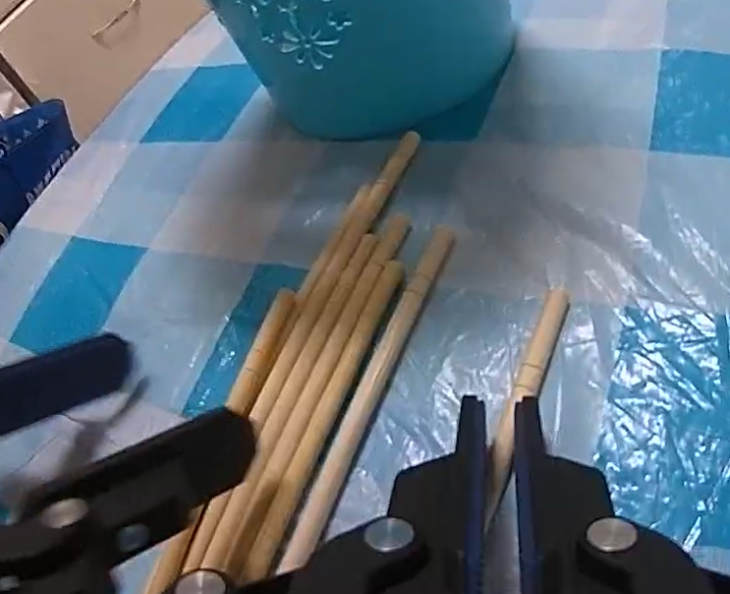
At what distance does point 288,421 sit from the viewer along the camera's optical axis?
15.7cm

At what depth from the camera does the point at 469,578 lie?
78 mm

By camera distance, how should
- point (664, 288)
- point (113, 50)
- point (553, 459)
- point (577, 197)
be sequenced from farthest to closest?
point (113, 50) → point (577, 197) → point (664, 288) → point (553, 459)

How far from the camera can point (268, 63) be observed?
203 millimetres

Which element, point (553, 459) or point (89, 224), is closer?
point (553, 459)

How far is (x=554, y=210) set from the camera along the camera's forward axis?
16.7 centimetres

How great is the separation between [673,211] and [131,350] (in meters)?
0.18

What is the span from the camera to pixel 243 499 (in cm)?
14.7

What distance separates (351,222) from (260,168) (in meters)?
0.06

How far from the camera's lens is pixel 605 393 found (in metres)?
0.13

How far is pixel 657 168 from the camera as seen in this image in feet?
0.53

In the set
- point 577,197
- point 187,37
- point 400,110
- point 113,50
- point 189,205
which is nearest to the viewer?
point 577,197

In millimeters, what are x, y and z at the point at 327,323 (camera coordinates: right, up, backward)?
(-11, -7, -170)

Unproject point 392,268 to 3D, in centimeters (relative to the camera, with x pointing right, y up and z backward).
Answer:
(0.8, 0.8, -17.3)

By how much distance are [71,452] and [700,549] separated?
0.18 meters

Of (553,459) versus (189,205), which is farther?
(189,205)

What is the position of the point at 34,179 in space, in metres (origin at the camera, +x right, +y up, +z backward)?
(-0.396, 0.128, -0.628)

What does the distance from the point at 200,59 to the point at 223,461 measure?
253 millimetres

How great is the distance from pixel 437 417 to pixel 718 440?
66 mm

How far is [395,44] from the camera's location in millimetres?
184

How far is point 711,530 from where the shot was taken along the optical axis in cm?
10.3

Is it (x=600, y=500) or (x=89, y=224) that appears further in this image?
(x=89, y=224)

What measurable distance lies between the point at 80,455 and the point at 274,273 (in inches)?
3.54
